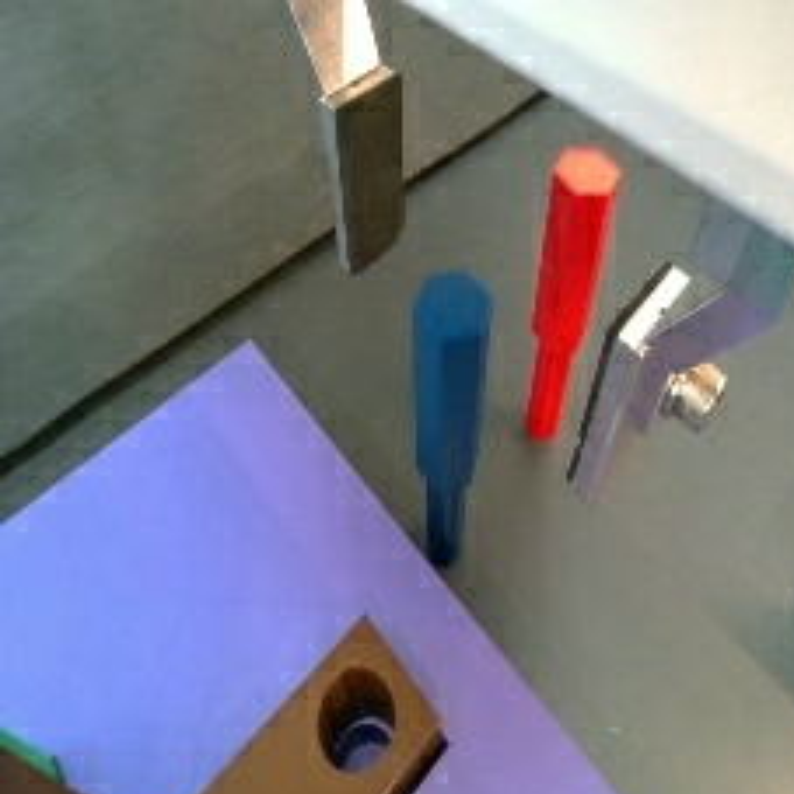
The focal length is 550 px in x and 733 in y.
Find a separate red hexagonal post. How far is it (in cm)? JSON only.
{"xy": [585, 180], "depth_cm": 18.1}
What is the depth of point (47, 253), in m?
0.245
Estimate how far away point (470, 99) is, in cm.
36.7
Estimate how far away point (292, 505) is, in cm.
17.4
